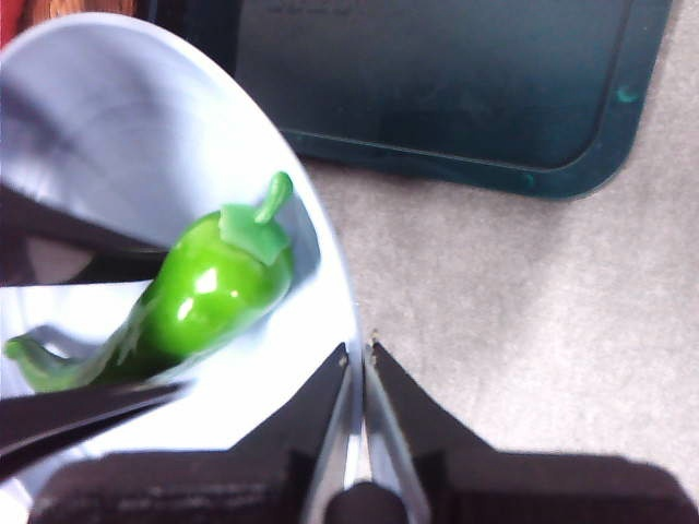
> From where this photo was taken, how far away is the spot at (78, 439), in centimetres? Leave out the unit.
12.9
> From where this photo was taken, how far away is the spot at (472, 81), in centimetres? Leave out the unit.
19.9
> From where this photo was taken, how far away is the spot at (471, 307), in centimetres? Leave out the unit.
20.6
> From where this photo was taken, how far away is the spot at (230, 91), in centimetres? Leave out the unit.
13.2
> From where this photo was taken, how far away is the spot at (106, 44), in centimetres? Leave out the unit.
14.7
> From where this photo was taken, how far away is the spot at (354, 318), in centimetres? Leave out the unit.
12.1
